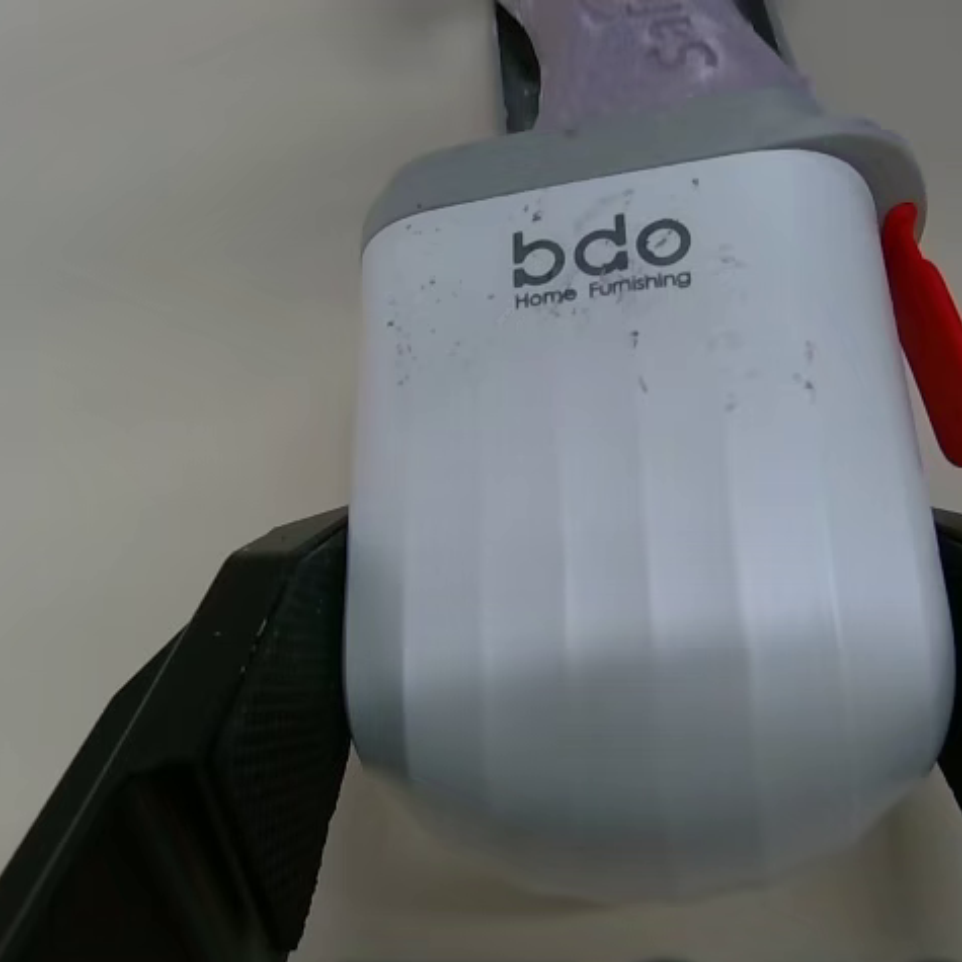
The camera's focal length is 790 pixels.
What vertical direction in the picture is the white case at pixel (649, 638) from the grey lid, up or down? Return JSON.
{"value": "down"}
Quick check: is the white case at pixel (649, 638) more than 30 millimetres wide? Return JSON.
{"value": true}
